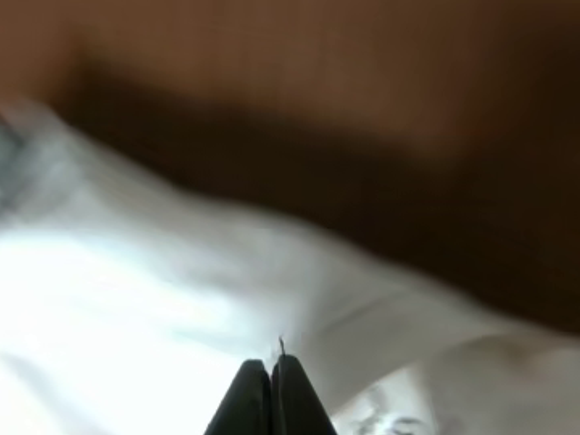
[request] Is distance camera to the spot at x=455, y=86 smaller than 90 millimetres?
[reply] nope
[request] Kindly provide the distance between the spot at x=455, y=86 and the spot at x=4, y=248. A rough figure will do. Write numbers in words.
[reply] one hundred forty-eight millimetres
[request] Please report the distance between the lens and the spot at x=4, y=248. A rough figure will do. Write numbers in words.
[reply] one hundred fifty-five millimetres
